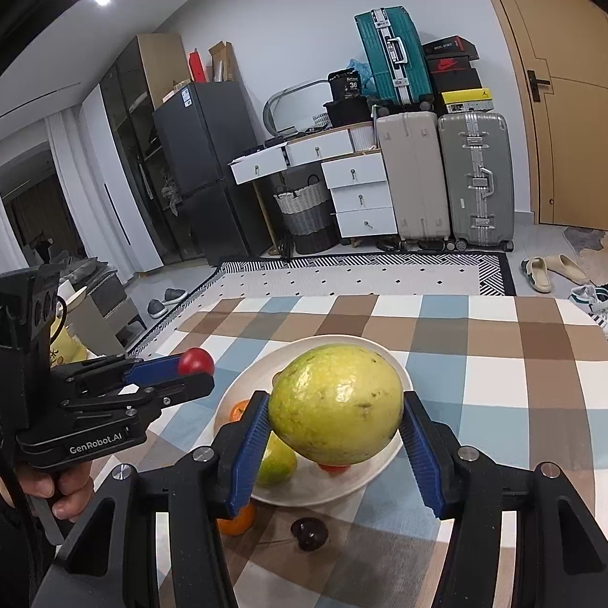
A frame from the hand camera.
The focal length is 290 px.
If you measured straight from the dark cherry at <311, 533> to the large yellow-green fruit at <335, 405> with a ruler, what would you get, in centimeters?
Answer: 16.1cm
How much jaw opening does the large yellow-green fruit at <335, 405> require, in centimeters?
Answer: 5.1cm
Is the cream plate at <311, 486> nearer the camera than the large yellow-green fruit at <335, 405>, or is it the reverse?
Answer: the large yellow-green fruit
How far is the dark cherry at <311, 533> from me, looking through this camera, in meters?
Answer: 0.186m
